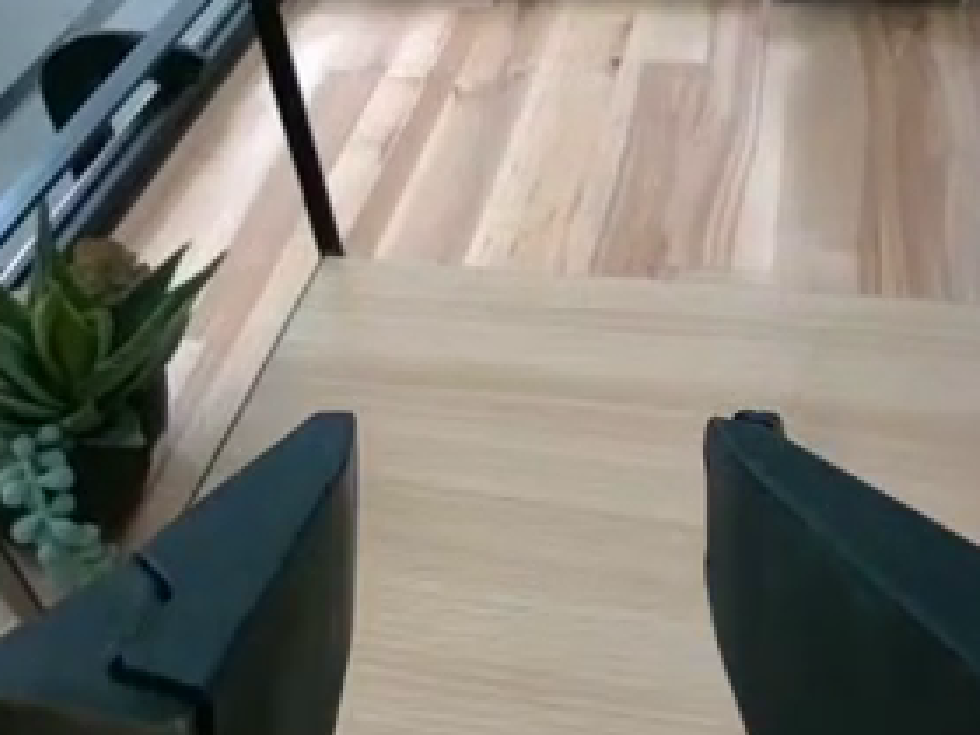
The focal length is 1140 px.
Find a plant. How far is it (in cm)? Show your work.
Position in the image: (75, 348)
Edge pixels: (46, 424), (106, 244)
Size in the image = sqrt((106 - 46)^2 + (424 - 244)^2) = 190 px
Actual size ≈ 6.4 cm
Distance = focal length * actual size / size in the image = 1140 * 6.4 / 190 = 38.4 cm
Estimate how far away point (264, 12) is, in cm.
38.9
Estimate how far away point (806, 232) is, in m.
0.504
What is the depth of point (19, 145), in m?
2.483
